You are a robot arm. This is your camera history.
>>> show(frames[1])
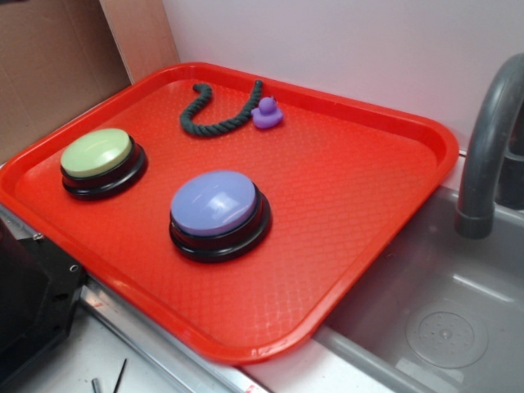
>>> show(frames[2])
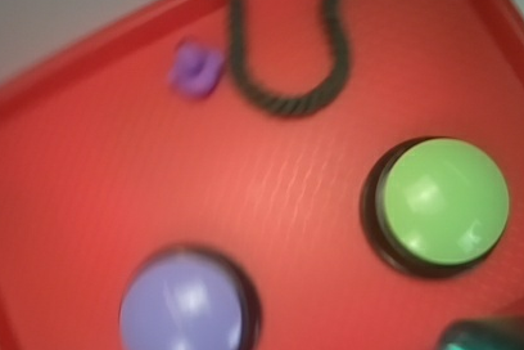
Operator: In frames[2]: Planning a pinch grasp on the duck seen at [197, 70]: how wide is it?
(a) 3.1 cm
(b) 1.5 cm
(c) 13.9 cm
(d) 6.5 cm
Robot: a
